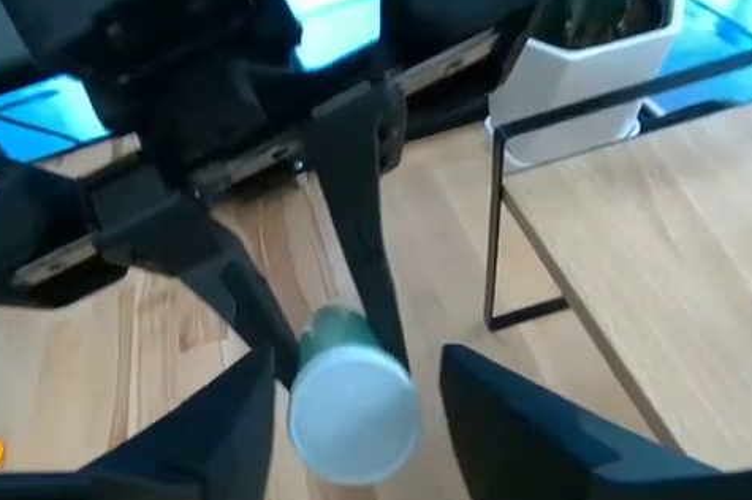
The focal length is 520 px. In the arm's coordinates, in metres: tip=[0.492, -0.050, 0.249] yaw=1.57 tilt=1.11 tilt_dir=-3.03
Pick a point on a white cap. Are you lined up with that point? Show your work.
White cap: at (352, 412)
Going straight down, the gripper lands at: (367, 364)
Gap right in the image: about -0.004 m
Gap up in the image: about -0.010 m
Image right, in the arm's axes = (cos(yaw), sin(yaw)) = (cos(1.57), sin(1.57)) = (0.001, 1.000)
Image up, in the arm's axes = (-sin(yaw), cos(yaw)) = (-1.000, 0.001)
Move = gap right * image right + gap up * image up = -0.004 * (0.001, 1.000) + (-0.010) * (-1.000, 0.001) = (0.010, -0.004) m
Goal = tip + move = (0.492, -0.050) + (0.010, -0.004) = (0.502, -0.054) m
Length of the move = sqrt(0.010^2 + (-0.004)^2) = 0.011 m
Lined up (within 0.02 m)? 0.011 < 0.02, so yes
